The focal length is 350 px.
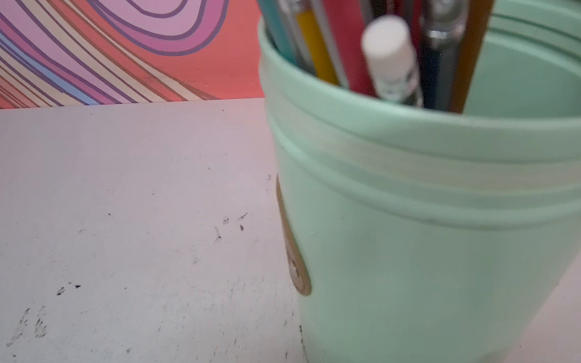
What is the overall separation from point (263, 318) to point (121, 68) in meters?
0.339

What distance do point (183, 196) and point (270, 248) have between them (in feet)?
0.304

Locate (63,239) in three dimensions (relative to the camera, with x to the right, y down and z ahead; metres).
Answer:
(-0.159, 0.040, 0.274)

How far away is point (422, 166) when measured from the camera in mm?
61

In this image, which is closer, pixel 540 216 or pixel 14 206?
pixel 540 216

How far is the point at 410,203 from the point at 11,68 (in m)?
0.507

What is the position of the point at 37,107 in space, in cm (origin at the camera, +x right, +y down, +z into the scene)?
(-26.8, -7.3, 42.7)

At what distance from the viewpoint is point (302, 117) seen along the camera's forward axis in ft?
0.236

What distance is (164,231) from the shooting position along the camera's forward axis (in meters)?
0.269

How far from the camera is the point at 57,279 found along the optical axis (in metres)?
0.248

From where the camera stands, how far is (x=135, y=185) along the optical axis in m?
0.312

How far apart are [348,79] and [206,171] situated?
267 mm

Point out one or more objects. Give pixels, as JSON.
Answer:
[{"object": "mint-green cup", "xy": [427, 240]}]

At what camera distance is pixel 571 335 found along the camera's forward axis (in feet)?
0.556

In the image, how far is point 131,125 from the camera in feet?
1.259

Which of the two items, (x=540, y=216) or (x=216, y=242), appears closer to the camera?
(x=540, y=216)

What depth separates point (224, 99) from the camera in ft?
1.444
